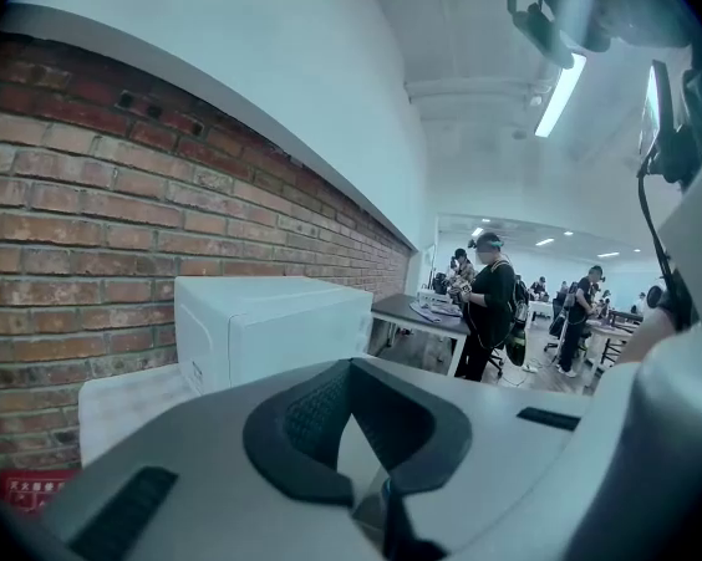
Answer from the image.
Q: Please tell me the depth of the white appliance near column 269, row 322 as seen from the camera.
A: 24.1 cm
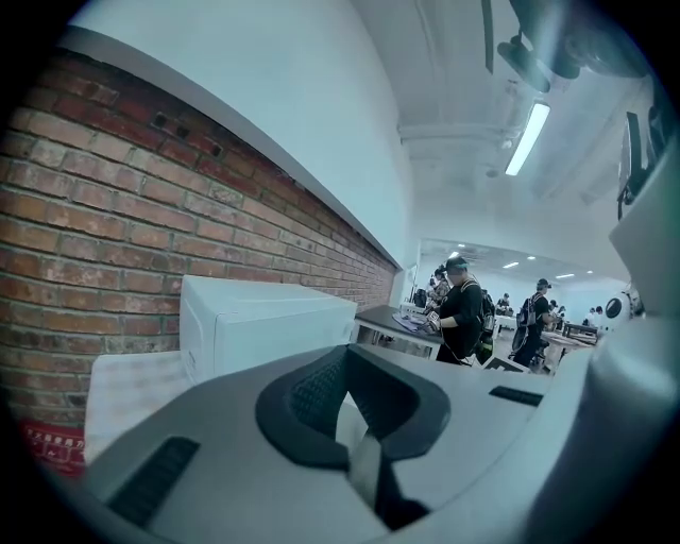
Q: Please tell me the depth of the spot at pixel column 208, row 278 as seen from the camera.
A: 37.3 cm
